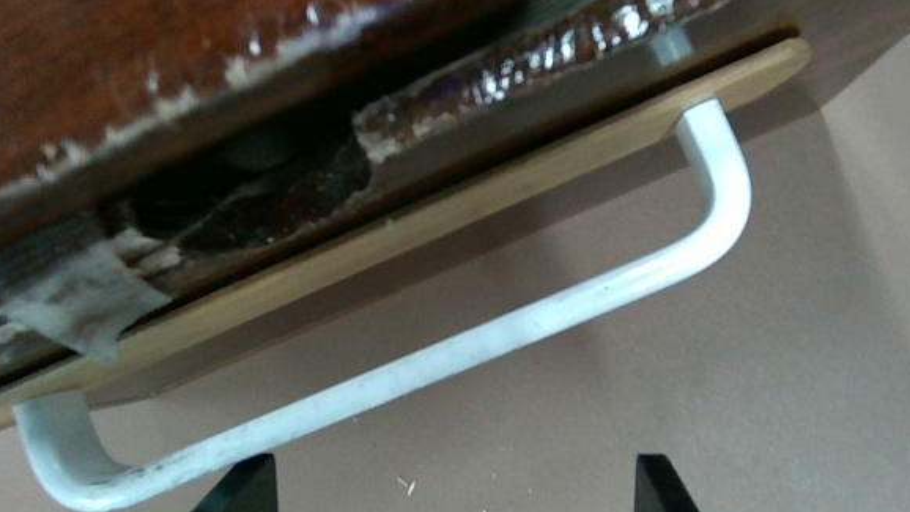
the white handle located at 74,468 offset left or right (meters) = left by 0.084
